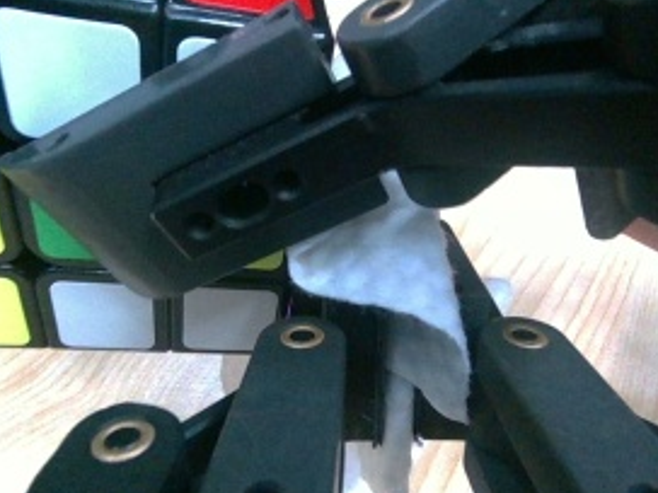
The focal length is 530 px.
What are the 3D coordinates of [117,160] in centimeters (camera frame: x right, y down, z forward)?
(-1.9, -0.8, 4.7)

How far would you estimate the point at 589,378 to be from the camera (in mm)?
73

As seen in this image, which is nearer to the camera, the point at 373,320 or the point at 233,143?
the point at 233,143

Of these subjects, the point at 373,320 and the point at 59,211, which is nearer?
the point at 59,211

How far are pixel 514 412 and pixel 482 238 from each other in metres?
0.154

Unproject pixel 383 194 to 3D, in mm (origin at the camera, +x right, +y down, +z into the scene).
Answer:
(5, -5, 52)

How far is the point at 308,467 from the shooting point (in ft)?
0.193

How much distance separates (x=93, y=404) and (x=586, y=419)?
0.138 m

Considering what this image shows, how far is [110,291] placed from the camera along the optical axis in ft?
0.220

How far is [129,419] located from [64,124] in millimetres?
39

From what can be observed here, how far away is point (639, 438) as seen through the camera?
0.061m

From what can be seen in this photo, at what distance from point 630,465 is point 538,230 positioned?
0.583 ft

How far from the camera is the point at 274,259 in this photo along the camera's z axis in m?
0.068

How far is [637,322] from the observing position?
194 millimetres

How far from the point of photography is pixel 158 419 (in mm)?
70

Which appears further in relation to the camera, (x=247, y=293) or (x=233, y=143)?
(x=247, y=293)

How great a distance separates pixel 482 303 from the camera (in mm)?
93
